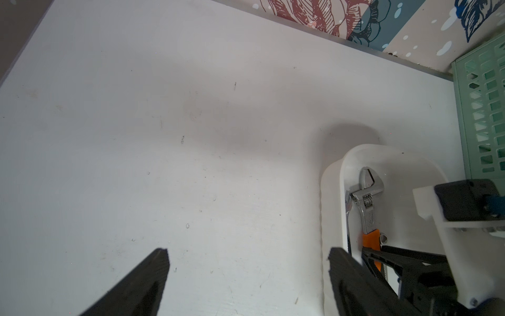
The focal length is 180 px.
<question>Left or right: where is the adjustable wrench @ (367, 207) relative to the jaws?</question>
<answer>Right.</answer>
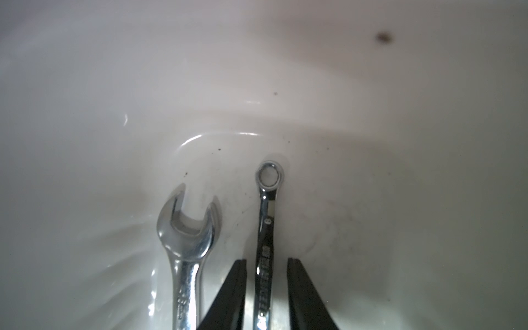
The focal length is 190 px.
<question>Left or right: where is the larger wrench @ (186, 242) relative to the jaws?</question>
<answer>Left.</answer>
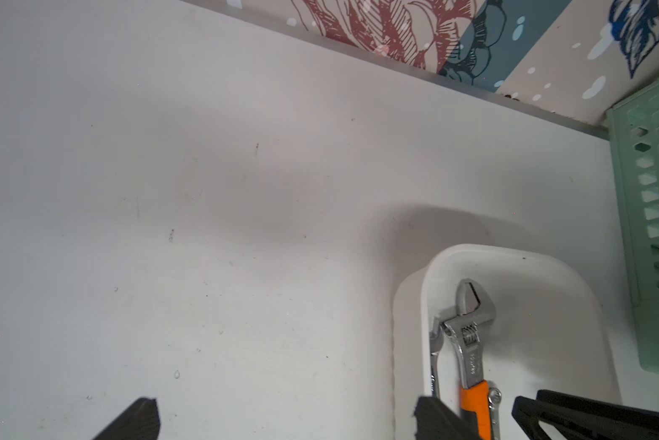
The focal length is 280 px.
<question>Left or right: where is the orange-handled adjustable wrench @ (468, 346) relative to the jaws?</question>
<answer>Right.</answer>
